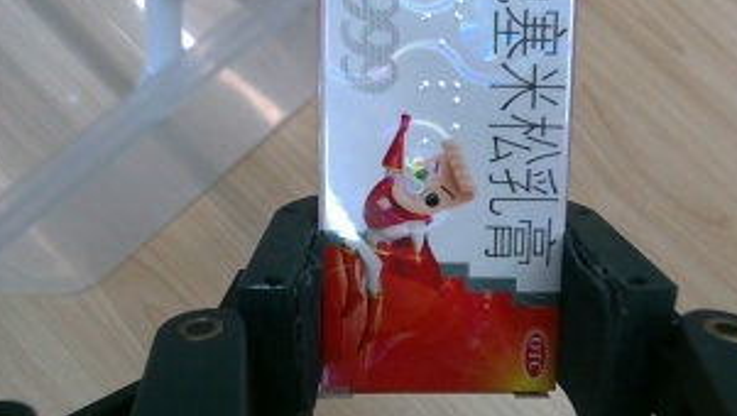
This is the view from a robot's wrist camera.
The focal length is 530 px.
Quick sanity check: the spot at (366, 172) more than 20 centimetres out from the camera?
No
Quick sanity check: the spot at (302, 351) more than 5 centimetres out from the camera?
Yes
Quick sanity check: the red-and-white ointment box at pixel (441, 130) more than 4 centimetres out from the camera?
Yes
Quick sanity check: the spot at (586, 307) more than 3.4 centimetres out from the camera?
Yes
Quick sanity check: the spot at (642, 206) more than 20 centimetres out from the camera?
Yes
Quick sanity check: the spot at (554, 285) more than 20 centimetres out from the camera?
No
